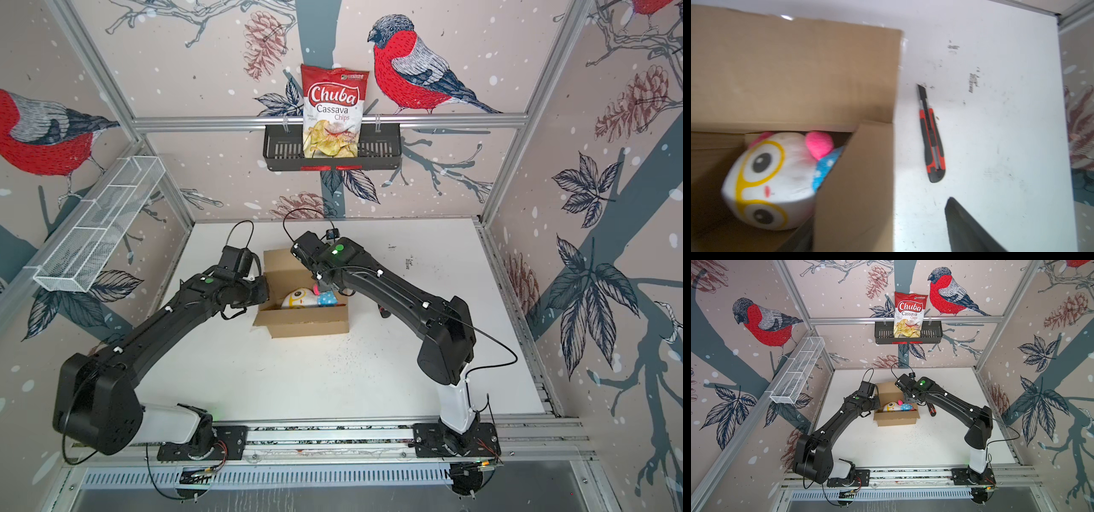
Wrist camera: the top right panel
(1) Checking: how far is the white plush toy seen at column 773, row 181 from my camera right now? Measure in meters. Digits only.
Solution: 0.17
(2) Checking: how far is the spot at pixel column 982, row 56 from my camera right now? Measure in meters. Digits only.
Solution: 0.35
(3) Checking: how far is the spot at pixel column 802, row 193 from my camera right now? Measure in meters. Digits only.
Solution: 0.17
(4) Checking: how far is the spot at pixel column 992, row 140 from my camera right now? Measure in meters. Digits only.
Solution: 0.33
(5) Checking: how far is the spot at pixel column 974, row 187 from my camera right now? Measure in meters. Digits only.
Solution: 0.31
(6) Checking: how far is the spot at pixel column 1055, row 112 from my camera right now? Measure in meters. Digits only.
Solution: 0.38
